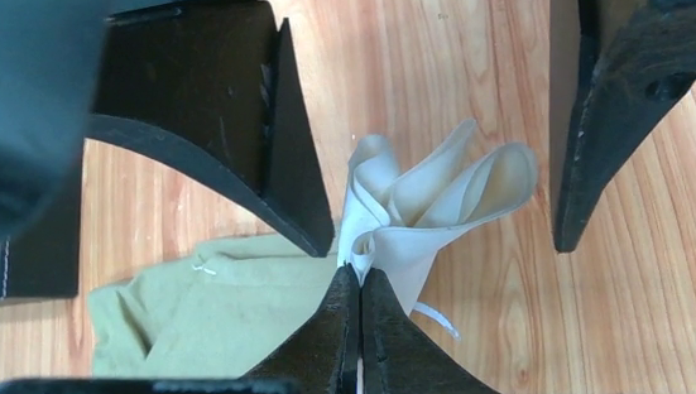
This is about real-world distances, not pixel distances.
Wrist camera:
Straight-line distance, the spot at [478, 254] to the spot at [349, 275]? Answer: Roughly 93 millimeters
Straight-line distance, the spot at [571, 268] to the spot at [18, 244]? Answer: Roughly 310 millimeters
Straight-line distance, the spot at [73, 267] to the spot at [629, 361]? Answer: Roughly 328 millimeters
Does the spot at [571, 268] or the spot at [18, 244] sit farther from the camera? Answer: The spot at [18, 244]
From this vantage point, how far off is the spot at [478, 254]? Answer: Roughly 210 millimeters
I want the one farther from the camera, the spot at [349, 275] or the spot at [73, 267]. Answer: The spot at [73, 267]
